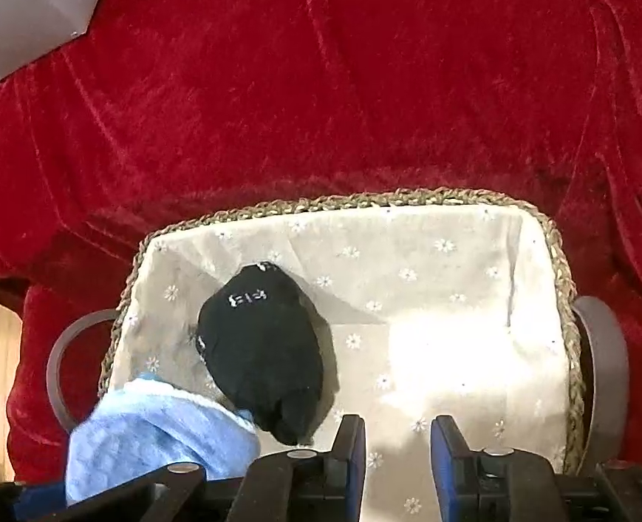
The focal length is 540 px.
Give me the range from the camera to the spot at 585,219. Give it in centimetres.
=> In camera coordinates, the spot at 585,219 has a depth of 22.0 cm.
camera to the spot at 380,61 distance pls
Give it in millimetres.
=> The spot at 380,61 sits 262 mm from the camera.
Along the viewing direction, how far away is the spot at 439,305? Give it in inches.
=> Looking through the camera, the spot at 439,305 is about 11.4 in away.
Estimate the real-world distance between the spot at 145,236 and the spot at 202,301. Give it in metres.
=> Taking depth into account, the spot at 145,236 and the spot at 202,301 are 0.053 m apart.
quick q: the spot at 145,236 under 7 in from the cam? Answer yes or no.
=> no
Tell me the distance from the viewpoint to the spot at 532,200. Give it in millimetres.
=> From the viewpoint of this photo, the spot at 532,200 is 228 mm away.
